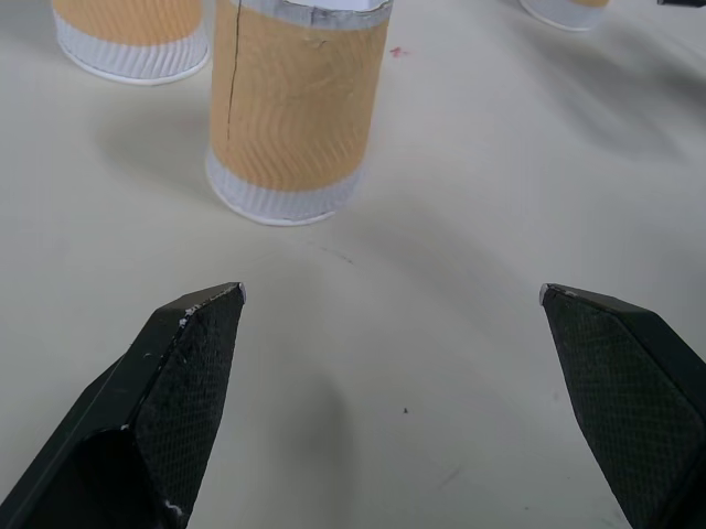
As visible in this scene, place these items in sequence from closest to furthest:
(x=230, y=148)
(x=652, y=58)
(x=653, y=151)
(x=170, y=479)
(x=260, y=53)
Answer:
(x=170, y=479), (x=260, y=53), (x=230, y=148), (x=653, y=151), (x=652, y=58)

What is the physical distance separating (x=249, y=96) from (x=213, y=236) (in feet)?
0.18

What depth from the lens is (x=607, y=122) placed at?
26.9cm

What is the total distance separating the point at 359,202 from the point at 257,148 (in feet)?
0.18

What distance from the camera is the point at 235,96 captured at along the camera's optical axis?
144mm

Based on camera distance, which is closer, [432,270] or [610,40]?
[432,270]

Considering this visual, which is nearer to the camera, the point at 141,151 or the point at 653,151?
the point at 141,151

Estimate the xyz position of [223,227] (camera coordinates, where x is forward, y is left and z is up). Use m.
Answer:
(0.171, 0.051, 0.015)

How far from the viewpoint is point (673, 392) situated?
61 mm

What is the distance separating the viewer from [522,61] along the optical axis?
287 millimetres

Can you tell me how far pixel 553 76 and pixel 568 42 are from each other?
6.0 cm

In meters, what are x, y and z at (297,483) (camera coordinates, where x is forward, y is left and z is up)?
(0.123, 0.016, -0.062)

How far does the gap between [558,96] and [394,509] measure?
0.26 meters

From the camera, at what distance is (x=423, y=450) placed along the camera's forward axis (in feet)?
0.46

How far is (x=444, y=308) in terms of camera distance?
0.567 ft

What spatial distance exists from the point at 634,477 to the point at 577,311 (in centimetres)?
3.1

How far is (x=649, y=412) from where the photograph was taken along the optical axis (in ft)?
0.21

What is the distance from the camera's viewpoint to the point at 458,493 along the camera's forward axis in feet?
0.43

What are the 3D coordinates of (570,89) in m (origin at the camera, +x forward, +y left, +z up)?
(0.281, -0.141, 0.115)

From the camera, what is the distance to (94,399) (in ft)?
0.20

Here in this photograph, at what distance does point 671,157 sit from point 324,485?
0.911ft

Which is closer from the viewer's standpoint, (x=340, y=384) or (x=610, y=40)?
(x=340, y=384)

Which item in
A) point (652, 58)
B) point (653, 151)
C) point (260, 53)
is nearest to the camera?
point (260, 53)
